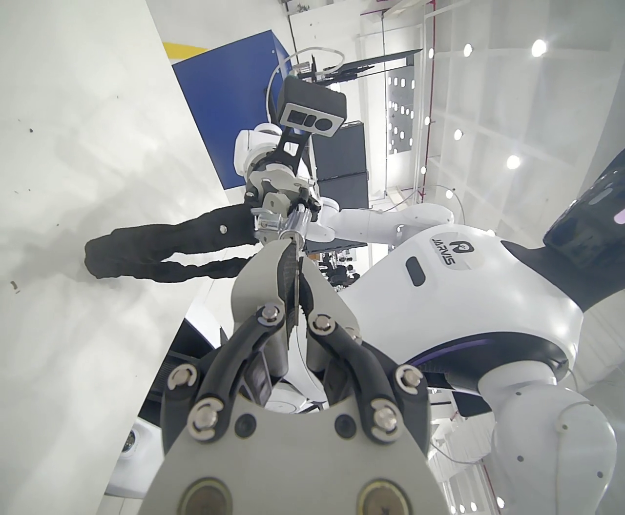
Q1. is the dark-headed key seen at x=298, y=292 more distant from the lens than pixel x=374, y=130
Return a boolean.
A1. false

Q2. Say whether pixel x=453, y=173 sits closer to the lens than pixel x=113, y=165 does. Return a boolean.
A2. false

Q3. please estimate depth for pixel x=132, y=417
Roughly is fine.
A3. approx. 11 inches

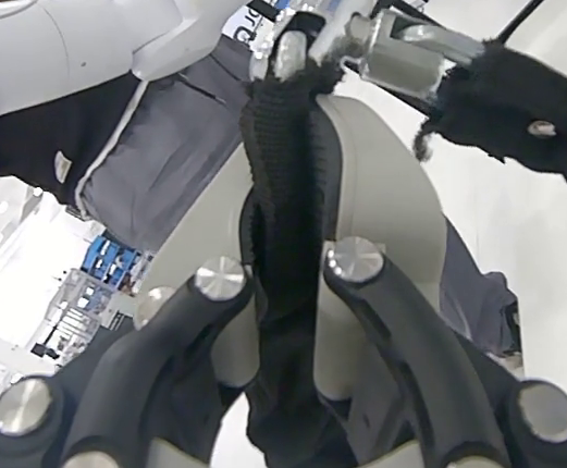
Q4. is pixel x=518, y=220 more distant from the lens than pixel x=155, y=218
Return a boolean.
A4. false

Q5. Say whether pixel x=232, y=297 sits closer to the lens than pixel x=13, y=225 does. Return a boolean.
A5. true

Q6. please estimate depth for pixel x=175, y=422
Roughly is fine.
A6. approx. 3 inches

